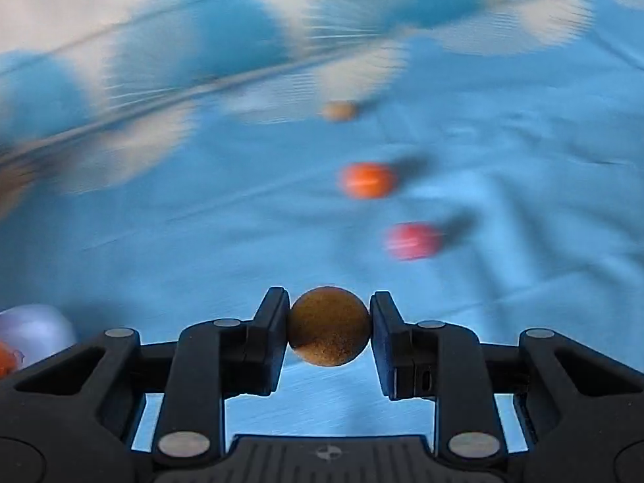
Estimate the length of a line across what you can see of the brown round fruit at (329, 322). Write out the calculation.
Physical span ≈ 2.2 cm
Edges: (329, 286), (329, 367)
Span in the image = 367 − 286 = 81 px
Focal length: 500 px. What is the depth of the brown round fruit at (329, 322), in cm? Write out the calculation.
Depth = focal length × physical span ÷ span in the image = 500 × 2.2 ÷ 81 = 13.6 cm
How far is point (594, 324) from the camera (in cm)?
29.1
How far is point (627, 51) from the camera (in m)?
0.531
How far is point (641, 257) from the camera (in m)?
0.316
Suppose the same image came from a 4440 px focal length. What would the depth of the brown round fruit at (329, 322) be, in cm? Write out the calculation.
Depth = focal length × physical span ÷ span in the image = 4440 × 2.2 ÷ 81 = 120.6 cm
